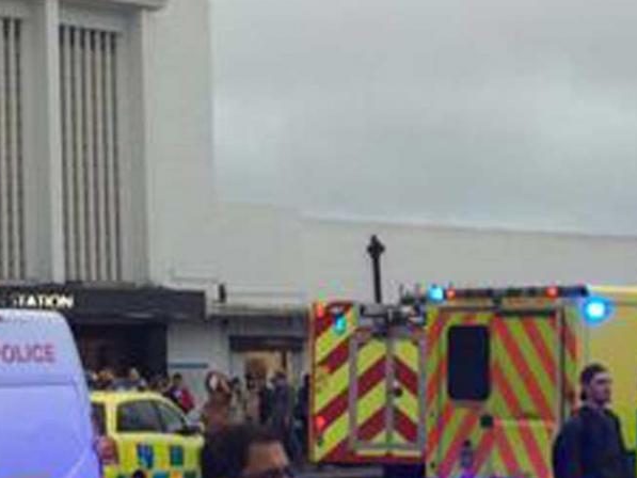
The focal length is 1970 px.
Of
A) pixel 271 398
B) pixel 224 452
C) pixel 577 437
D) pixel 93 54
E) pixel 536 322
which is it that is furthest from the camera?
pixel 93 54

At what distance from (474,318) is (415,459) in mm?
3256

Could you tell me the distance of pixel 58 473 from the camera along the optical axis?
10.5m

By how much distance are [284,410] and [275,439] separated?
79.0 ft

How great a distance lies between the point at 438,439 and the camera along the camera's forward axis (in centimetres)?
1755

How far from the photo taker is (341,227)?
47.6 meters

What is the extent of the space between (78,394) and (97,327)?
30448 mm

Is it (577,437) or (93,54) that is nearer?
(577,437)

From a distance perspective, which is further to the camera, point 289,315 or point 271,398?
point 289,315

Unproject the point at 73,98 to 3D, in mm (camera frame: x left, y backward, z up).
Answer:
(5170, -41427, 2956)

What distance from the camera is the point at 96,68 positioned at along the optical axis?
4186 centimetres

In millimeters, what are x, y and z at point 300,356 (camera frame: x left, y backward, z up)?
(413, -45134, -2689)

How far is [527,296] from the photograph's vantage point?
16.6 metres

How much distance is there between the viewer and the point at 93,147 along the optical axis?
137ft

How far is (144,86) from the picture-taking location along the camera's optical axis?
138ft

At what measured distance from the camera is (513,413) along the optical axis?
16693mm

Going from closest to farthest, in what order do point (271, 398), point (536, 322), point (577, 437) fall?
point (577, 437) < point (536, 322) < point (271, 398)

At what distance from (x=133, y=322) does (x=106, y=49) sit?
5.91 meters

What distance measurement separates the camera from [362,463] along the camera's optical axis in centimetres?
2057

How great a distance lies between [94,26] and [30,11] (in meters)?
1.65

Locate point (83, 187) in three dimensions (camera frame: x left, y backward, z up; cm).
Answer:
(493, -4139, 109)

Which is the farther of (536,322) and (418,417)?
(418,417)

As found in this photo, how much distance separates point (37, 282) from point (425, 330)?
2262 cm
